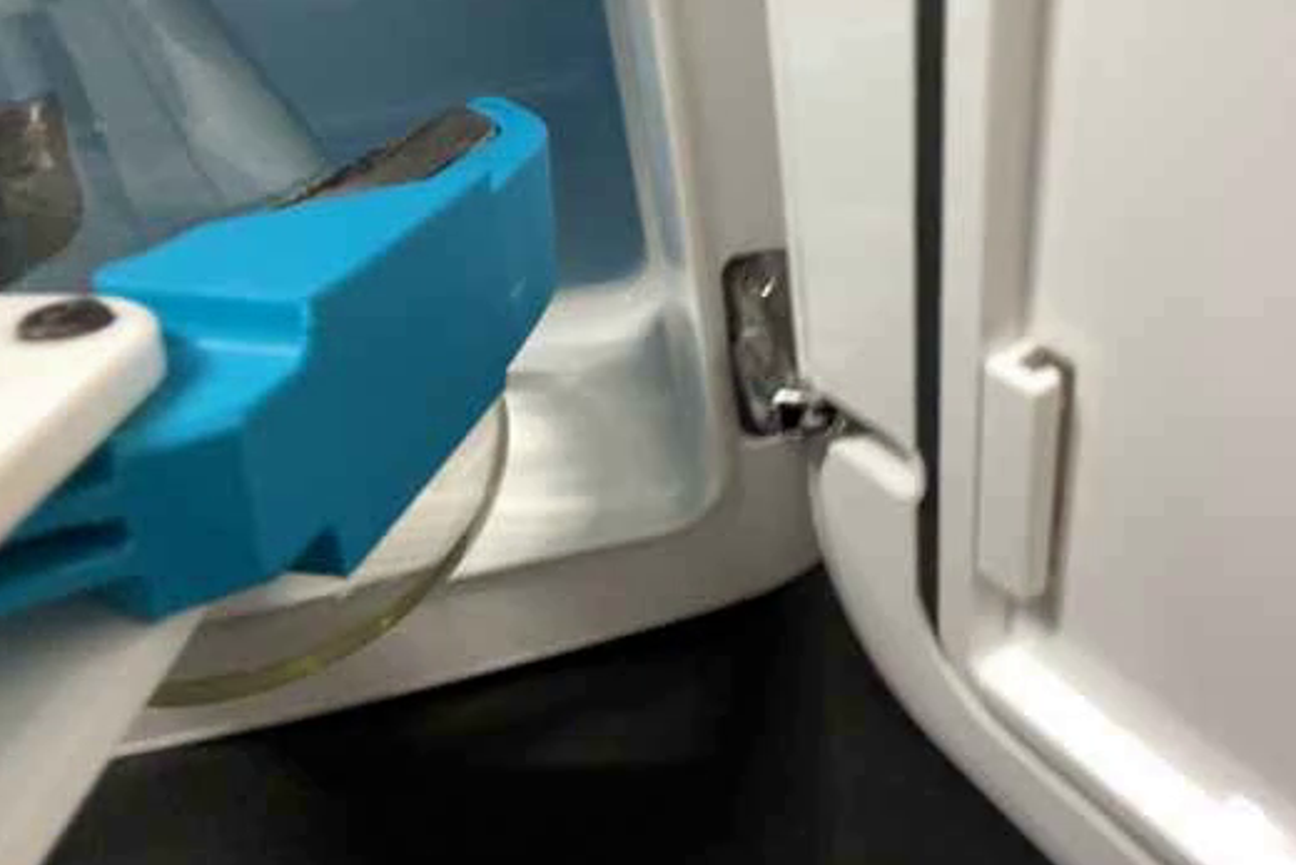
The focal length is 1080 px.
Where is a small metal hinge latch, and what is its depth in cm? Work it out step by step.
Location: (781, 407)
Edges: (735, 260), (798, 437)
Size in pixels = sqrt((798 - 735)**2 + (437 - 260)**2) = 188 px
Actual size ~ 2.8 cm
Depth = focal length * actual size / size in pixels = 1080 * 2.8 / 188 = 16.1 cm
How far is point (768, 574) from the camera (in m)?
0.199
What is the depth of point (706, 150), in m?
0.154
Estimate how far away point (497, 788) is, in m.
0.179
